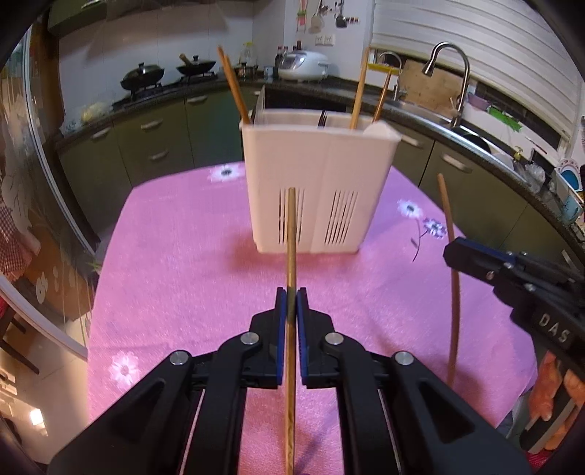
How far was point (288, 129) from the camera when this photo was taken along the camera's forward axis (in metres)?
0.162

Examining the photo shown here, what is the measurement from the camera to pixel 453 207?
2.170 ft

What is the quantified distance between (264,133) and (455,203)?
788 millimetres

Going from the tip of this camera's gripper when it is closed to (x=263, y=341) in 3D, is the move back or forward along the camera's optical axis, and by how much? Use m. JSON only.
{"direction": "back", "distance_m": 0.051}

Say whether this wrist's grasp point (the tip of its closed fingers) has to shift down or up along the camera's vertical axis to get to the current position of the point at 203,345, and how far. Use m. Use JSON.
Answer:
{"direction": "down", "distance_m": 0.068}

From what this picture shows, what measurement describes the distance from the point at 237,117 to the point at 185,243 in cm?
146.6

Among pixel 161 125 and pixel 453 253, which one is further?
pixel 161 125

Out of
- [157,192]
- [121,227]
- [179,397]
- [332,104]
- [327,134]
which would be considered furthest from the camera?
[332,104]

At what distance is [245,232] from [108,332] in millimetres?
226

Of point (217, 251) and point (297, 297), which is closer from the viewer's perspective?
point (297, 297)

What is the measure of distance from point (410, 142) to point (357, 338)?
0.754 meters

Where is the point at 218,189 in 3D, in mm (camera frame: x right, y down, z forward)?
(-126, -88, 374)

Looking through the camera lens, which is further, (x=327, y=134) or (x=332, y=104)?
(x=332, y=104)

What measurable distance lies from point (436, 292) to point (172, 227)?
0.379m

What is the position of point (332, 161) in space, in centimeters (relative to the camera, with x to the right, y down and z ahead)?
(3.7, -6.8, 18.5)

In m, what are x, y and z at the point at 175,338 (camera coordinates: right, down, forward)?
(-0.117, 0.100, 0.192)

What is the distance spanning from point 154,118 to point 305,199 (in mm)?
1345

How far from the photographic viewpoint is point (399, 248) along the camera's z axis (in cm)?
29.3

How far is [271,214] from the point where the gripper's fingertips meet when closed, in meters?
0.118

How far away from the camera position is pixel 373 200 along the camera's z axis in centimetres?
21.8

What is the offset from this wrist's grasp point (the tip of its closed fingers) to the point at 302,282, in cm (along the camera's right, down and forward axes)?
(1.5, 1.3, 12.0)

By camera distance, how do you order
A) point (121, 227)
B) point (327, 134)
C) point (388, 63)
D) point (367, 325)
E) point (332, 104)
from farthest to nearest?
point (388, 63) → point (332, 104) → point (121, 227) → point (367, 325) → point (327, 134)

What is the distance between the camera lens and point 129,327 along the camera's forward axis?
190 mm

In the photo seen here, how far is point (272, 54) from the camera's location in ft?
4.631

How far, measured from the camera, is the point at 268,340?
0.261ft

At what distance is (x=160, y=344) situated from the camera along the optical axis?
184 mm

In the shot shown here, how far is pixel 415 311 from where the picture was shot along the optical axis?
224 millimetres
